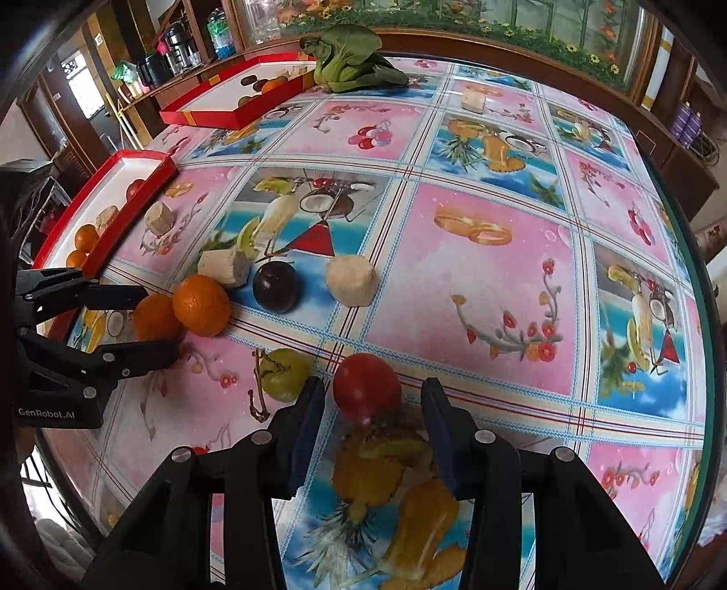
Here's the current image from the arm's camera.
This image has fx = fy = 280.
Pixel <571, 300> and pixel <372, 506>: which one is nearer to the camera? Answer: pixel <372, 506>
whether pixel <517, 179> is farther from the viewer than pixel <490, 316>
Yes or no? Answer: yes
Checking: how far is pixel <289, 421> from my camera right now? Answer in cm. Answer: 8.2 centimetres
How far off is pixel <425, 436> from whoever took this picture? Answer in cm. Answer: 12.4 centimetres
